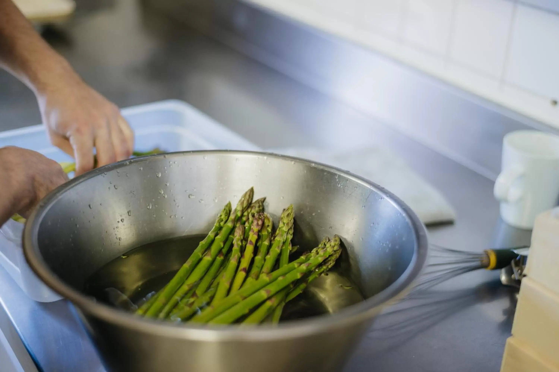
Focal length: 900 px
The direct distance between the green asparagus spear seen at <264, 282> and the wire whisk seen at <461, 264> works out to 31.9 centimeters.
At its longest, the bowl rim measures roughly 33.0 centimeters.
